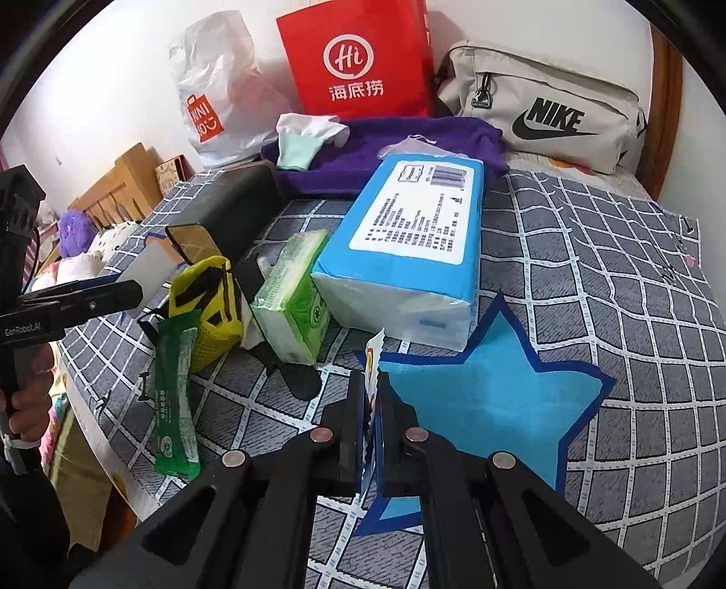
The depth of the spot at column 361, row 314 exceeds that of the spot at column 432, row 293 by 3.8 cm.
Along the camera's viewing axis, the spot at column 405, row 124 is 37.2 cm out.
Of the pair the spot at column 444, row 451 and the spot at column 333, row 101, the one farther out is the spot at column 333, row 101.
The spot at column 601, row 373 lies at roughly 12.5 cm from the camera.
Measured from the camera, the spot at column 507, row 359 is 15.6 cm away.
